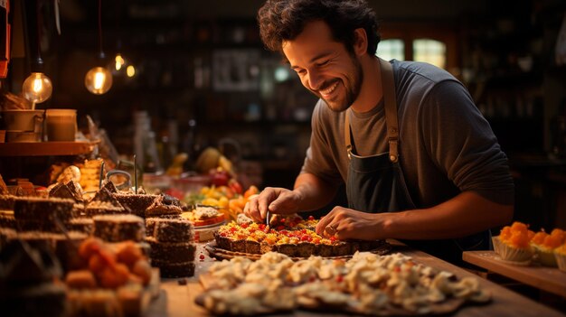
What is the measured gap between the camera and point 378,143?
3.22 metres

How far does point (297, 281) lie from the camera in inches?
81.8

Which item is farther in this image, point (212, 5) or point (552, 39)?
point (212, 5)

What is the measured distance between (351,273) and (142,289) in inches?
25.7

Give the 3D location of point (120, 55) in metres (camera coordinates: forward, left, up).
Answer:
(4.47, 1.12, 0.71)

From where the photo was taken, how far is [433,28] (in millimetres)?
10375

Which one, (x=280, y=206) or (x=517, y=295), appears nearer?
(x=517, y=295)

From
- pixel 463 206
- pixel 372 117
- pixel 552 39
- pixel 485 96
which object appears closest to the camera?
pixel 463 206

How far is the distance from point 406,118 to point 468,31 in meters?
7.52

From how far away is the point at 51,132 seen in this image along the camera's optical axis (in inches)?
142

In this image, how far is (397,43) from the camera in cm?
1041

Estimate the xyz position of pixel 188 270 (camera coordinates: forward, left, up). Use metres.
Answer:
(2.29, 0.34, -0.40)

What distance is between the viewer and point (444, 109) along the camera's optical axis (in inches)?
112

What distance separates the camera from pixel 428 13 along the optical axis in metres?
10.3

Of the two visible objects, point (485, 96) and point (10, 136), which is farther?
point (485, 96)

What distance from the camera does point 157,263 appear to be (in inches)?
89.6

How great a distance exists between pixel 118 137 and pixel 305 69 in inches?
190

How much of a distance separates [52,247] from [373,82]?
1813mm

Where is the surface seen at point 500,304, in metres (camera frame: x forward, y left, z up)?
(1.93, -0.65, -0.44)

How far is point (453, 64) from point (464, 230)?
8004 millimetres

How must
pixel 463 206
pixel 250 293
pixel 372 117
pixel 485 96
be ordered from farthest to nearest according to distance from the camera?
pixel 485 96, pixel 372 117, pixel 463 206, pixel 250 293

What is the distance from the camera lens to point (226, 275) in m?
2.02

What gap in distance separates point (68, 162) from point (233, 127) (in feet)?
22.3
